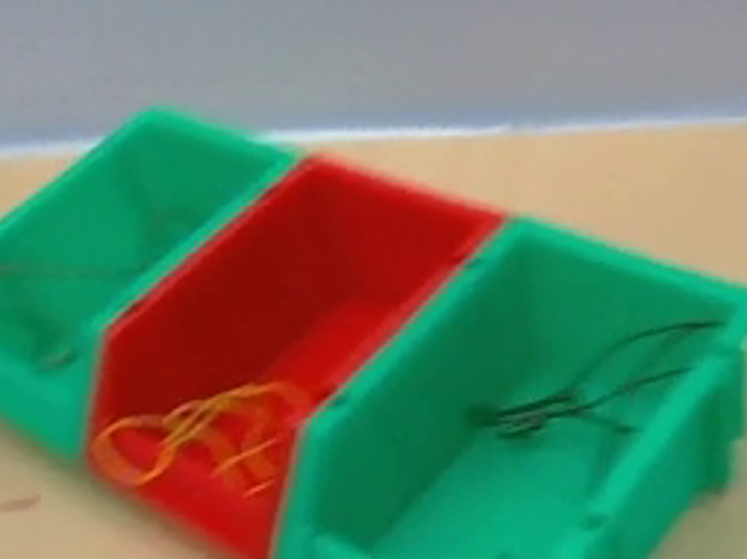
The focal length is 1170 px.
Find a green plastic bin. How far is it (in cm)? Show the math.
Position in the image: (504, 542)
Edges: (392, 342), (661, 538)
Apparent size = sqrt((661 - 392)^2 + (538 - 342)^2) = 333 px
Physical size ≈ 12.8 cm
Distance = focal length * physical size / apparent size = 1170 * 12.8 / 333 = 45.0 cm
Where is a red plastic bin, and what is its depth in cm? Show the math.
Position in the image: (301, 286)
Edges: (150, 502), (373, 173)
Apparent size = sqrt((373 - 150)^2 + (502 - 173)^2) = 397 px
Physical size ≈ 18.1 cm
Distance = focal length * physical size / apparent size = 1170 * 18.1 / 397 = 53.3 cm
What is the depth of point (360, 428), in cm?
44.9
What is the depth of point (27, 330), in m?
0.607
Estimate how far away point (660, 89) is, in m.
0.653
